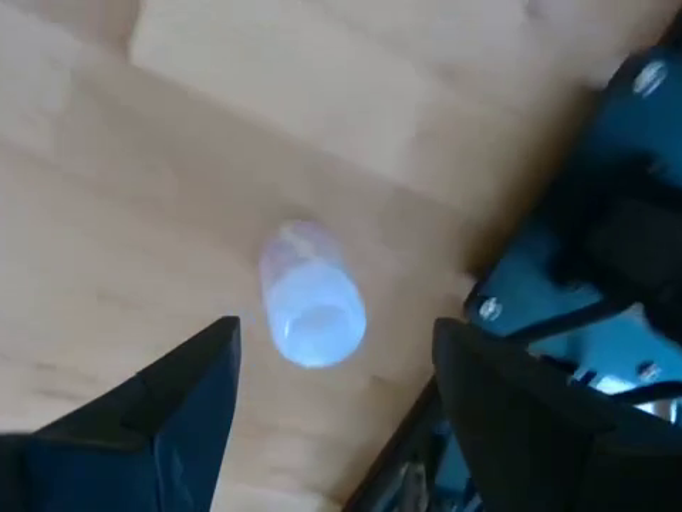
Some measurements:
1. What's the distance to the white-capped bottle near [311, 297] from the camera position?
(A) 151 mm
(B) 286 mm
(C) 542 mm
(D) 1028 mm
(A) 151 mm
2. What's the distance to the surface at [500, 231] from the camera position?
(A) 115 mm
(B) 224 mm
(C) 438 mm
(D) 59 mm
(B) 224 mm
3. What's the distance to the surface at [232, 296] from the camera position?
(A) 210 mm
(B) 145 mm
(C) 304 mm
(A) 210 mm
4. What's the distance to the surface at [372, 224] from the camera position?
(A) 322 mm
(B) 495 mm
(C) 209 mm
(C) 209 mm
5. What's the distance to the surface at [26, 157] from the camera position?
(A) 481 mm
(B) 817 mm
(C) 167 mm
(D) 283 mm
(C) 167 mm
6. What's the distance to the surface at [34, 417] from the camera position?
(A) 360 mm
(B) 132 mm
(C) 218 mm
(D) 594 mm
(C) 218 mm
